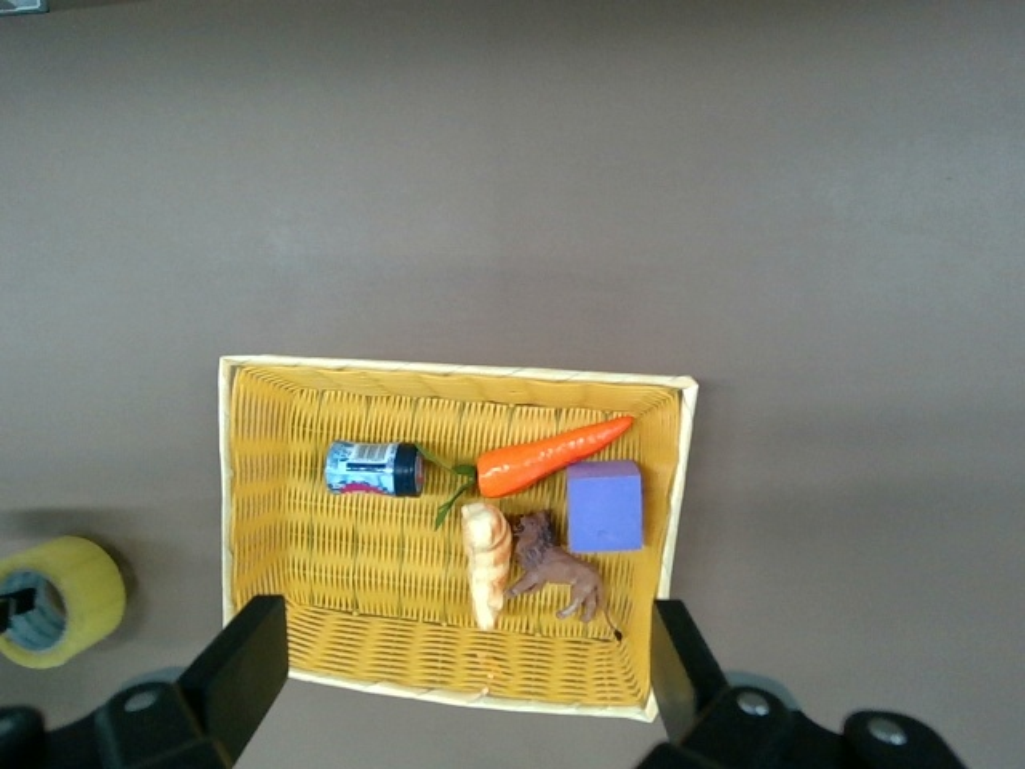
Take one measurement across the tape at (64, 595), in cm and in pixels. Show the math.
Actual size ≈ 11.7 cm
Edges: (63, 537), (63, 664)
Apparent size = 664 − 537 = 127 px
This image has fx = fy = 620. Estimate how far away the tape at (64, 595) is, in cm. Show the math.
Distance from the camera = focal length × actual size / apparent size = 620 × 11.7 / 127 = 57.1 cm
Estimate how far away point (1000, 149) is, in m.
0.498
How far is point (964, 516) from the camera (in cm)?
53.3
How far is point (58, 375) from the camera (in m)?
0.606
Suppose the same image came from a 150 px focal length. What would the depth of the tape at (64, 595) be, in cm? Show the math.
Distance from the camera = focal length × actual size / apparent size = 150 × 11.7 / 127 = 13.8 cm
